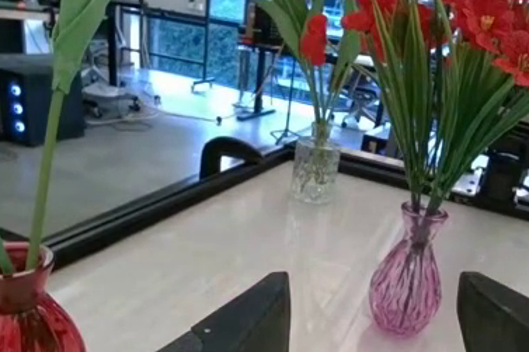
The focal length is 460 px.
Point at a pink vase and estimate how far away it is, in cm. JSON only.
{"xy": [404, 286], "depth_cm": 36.3}
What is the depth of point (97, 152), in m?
3.223
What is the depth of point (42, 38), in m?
3.295
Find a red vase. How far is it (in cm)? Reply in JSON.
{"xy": [17, 340], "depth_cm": 21.6}
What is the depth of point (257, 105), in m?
4.752
